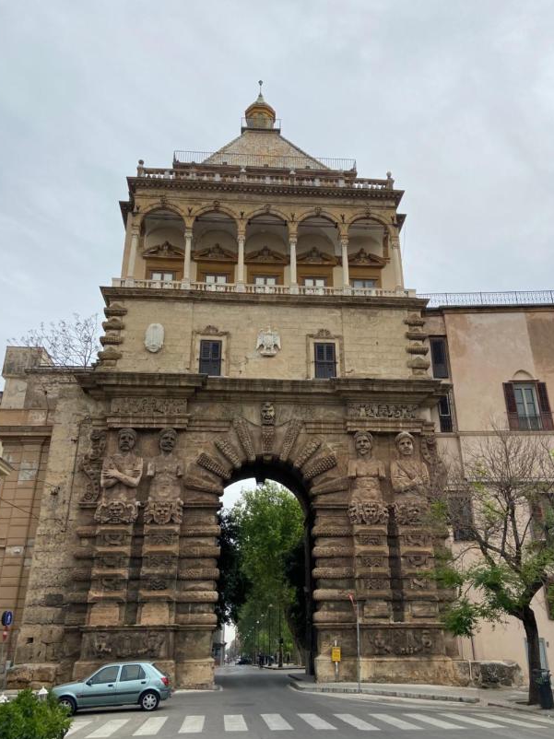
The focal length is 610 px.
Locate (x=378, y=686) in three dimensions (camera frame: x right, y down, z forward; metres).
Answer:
(3.29, 10.27, 19.92)

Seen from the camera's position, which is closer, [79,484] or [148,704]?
[148,704]

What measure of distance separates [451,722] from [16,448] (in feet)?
70.5

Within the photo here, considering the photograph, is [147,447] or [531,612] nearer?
[531,612]

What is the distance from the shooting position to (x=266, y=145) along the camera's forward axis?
35.4 metres

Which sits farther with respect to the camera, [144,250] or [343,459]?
[144,250]

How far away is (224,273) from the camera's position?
1160 inches

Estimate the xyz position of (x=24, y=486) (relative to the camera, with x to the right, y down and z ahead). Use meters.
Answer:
(-10.93, 5.08, 26.74)

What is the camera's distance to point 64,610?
21.9 meters

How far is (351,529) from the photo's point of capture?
2300 cm

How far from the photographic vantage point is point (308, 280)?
2967 centimetres

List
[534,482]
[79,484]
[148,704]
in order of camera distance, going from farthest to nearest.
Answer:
[79,484]
[534,482]
[148,704]

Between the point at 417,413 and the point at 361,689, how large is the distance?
34.5ft

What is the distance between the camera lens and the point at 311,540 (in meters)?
25.5

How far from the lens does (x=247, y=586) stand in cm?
4015

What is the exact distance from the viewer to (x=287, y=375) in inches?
1000

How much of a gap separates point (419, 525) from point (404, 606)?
2941 millimetres

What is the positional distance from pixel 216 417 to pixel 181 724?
12914 mm

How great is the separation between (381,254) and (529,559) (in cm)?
1724

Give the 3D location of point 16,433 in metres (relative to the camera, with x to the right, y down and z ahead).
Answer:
(-11.52, 2.83, 27.31)

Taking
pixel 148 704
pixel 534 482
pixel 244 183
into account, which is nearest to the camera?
pixel 148 704

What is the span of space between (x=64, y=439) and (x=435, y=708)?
16193 mm

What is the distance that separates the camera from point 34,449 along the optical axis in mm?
27367
